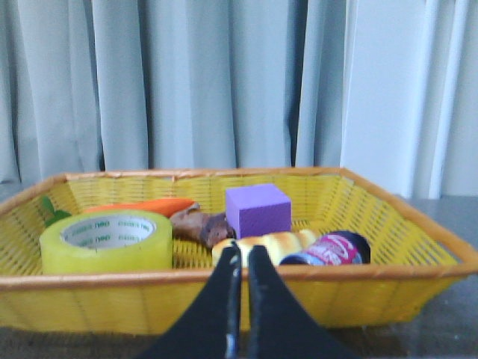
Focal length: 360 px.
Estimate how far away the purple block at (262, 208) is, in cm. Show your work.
Real size ~ 7.6 cm
Opposite edges: (226, 214), (290, 205)
Size in pixels = sqrt((290 - 226)**2 + (214 - 205)**2) = 65 px
Depth = focal length * real size / size in pixels = 360 * 7.6 / 65 = 42.1 cm
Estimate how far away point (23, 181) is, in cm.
69.5
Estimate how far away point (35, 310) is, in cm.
25.2
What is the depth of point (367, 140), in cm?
64.1
